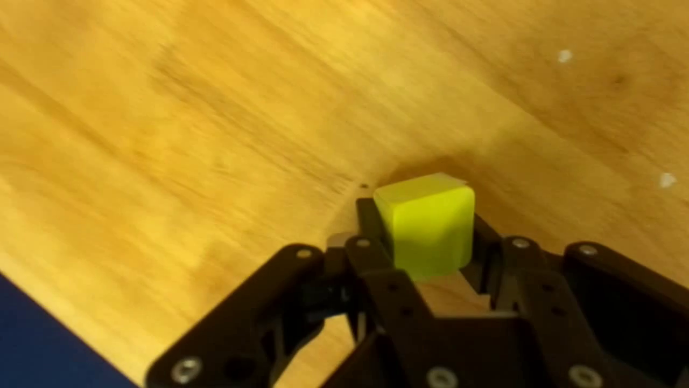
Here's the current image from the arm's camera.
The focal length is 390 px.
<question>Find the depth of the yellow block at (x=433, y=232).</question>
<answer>5.6 inches.</answer>
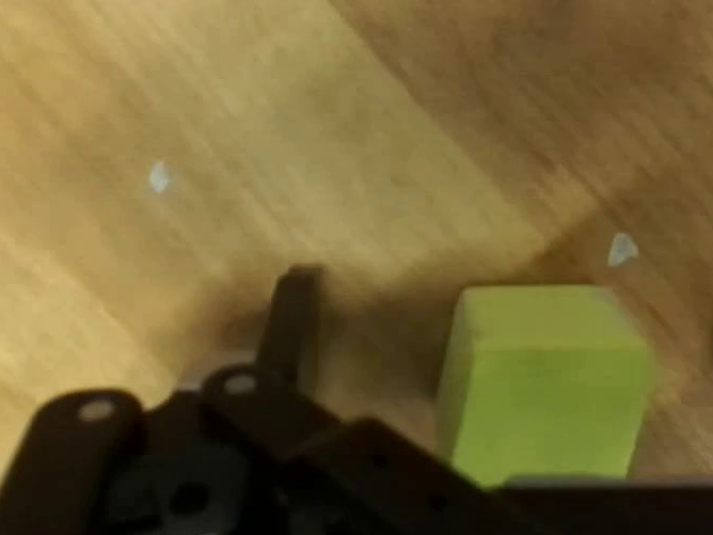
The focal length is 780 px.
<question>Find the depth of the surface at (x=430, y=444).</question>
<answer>6.6 inches.</answer>
